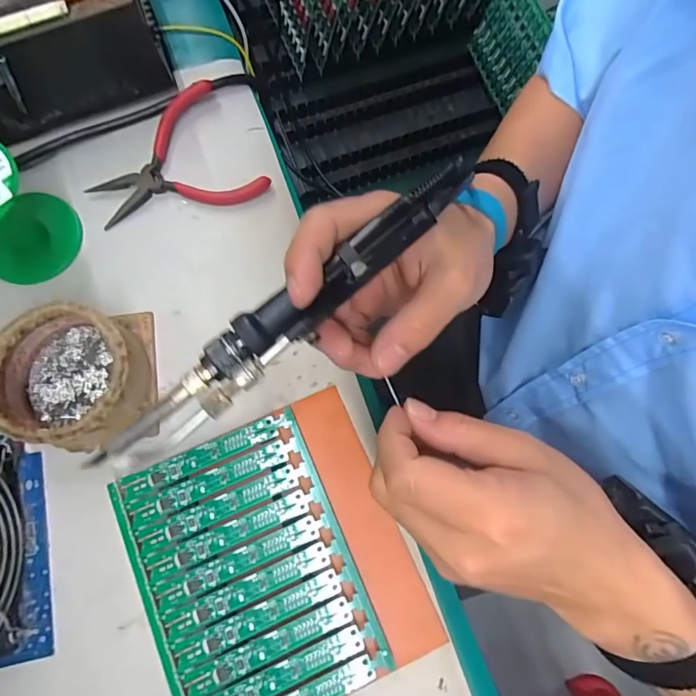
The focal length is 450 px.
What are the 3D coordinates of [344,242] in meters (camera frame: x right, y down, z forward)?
(-0.002, -0.049, 0.209)

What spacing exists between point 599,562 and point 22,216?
40.5 centimetres

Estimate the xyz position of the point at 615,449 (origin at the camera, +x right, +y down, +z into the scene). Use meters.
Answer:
(0.206, 0.078, 0.347)

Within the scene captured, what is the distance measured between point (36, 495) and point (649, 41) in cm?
44.8

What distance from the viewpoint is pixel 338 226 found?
20.6 centimetres

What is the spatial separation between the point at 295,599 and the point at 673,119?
1.121ft

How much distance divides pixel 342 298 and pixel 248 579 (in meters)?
0.184

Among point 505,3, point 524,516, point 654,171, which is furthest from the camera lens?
point 505,3

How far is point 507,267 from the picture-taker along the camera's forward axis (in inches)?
12.71

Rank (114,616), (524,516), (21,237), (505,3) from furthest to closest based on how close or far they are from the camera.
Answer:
(505,3), (21,237), (114,616), (524,516)

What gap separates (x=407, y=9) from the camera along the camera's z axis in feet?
2.066

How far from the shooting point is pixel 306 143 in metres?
0.657

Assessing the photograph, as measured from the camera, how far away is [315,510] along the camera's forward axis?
0.931 feet

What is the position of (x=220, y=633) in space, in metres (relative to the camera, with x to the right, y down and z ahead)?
(-0.075, 0.168, 0.264)

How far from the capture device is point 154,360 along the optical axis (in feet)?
1.021

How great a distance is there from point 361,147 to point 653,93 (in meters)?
0.437

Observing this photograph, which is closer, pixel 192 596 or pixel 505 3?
pixel 192 596

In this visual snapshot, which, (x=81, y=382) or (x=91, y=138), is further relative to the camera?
(x=91, y=138)

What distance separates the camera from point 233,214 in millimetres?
338

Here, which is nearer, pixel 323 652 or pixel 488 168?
pixel 323 652

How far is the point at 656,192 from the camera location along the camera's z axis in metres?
0.253

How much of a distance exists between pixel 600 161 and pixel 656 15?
0.074 m

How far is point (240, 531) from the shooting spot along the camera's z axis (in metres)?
0.277
